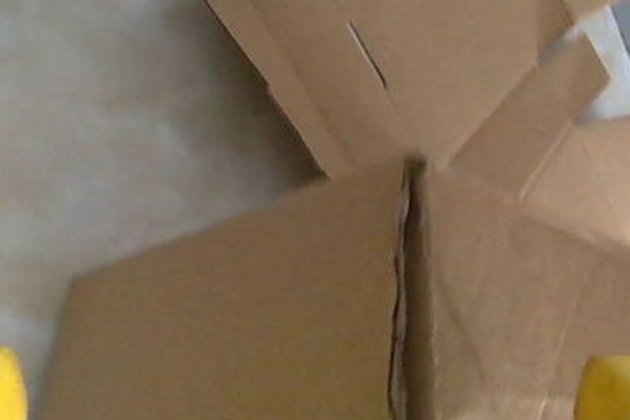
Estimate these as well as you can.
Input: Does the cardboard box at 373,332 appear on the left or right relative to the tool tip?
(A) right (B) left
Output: (A) right
